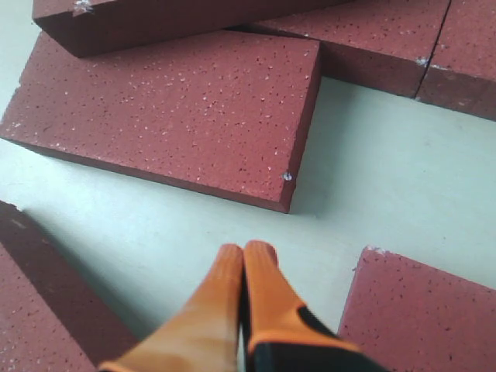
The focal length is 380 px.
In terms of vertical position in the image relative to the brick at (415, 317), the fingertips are further up.
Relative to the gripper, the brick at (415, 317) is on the right.
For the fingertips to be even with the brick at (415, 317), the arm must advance 7 cm.
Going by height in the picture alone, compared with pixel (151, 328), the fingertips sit higher.
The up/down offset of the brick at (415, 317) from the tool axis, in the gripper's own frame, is 8 cm down.
